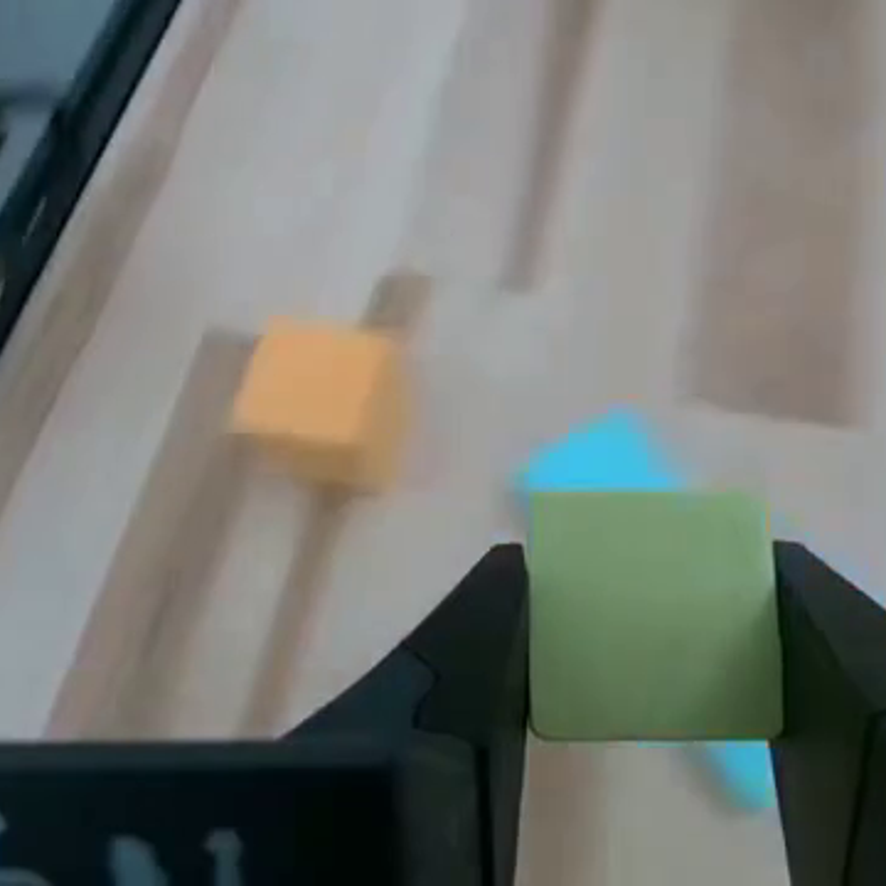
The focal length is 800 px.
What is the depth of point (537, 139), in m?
0.25
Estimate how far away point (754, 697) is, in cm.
8.6
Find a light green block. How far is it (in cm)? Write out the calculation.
Pixel: (650, 611)
Edge pixels: (655, 493), (655, 739)
Size in the image = 739 − 493 = 246 px
Real size ≈ 2.7 cm
Depth = focal length × real size / size in the image = 800 × 2.7 / 246 = 8.8 cm
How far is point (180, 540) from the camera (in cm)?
20.0
